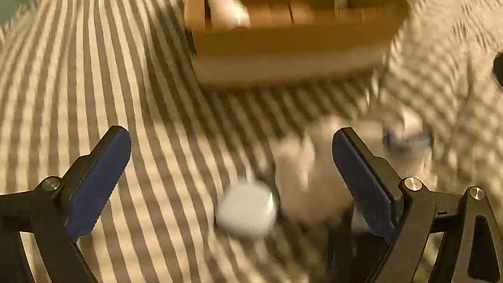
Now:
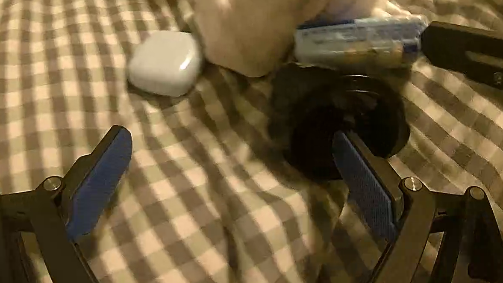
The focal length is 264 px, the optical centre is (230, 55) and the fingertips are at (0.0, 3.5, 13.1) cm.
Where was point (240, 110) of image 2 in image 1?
[303, 249]
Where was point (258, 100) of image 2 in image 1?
[316, 241]
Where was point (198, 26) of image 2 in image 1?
[276, 184]
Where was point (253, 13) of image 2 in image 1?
[324, 192]
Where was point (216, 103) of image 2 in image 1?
[285, 244]
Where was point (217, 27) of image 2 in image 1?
[295, 196]
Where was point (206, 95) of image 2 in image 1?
[278, 238]
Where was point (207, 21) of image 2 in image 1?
[285, 186]
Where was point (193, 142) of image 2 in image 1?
[270, 275]
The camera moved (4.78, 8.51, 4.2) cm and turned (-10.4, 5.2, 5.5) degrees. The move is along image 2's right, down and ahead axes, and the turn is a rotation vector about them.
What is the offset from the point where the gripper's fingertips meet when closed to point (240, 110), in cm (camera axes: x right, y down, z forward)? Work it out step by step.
Match in image 1: (303, 249)
Lens distortion: too large to triangulate
Estimated depth ≈ 14.7 cm
Right of the camera = (x - centre x) * depth / focal length = (240 - 230) * 14.7 / 264 = 0.6 cm
Down from the camera = (y - centre y) * depth / focal length = (110 - 55) * 14.7 / 264 = 3.1 cm
Offset = (right, down, depth) - fingertips = (0.6, 3.1, 14.7) - (0.0, 3.5, 13.1) = (0.6, -0.4, 1.6) cm
Between the fingers? no
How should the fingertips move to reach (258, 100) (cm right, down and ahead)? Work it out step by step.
Match in image 1: (316, 241)
Lens distortion: too large to triangulate
Estimated depth ≈ 14.7 cm
Right of the camera = (x - centre x) * depth / focal length = (258 - 230) * 14.7 / 264 = 1.6 cm
Down from the camera = (y - centre y) * depth / focal length = (100 - 55) * 14.7 / 264 = 2.5 cm
Offset = (right, down, depth) - fingertips = (1.6, 2.5, 14.7) - (0.0, 3.5, 13.1) = (1.6, -1.0, 1.6) cm
Between the fingers? no
